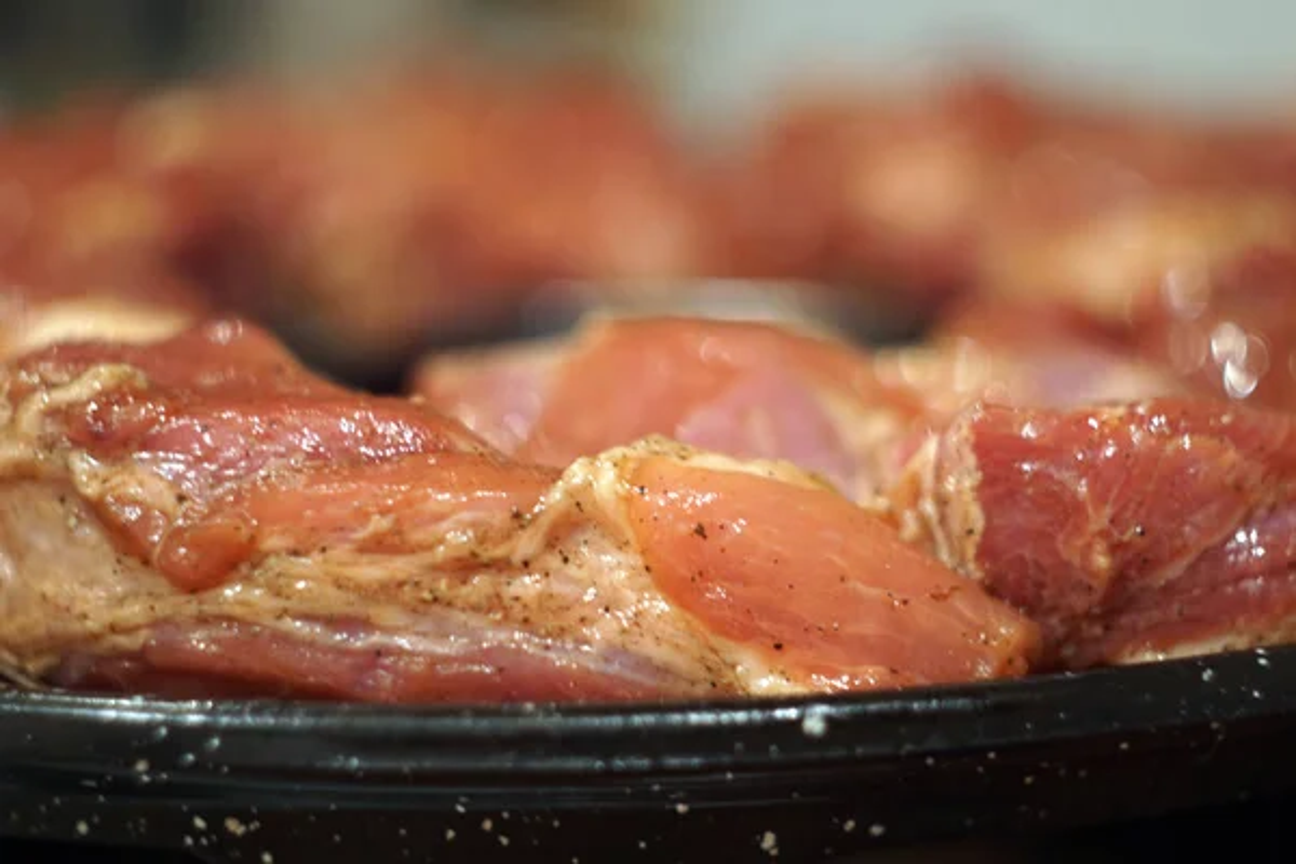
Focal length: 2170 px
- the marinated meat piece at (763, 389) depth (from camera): 30 cm
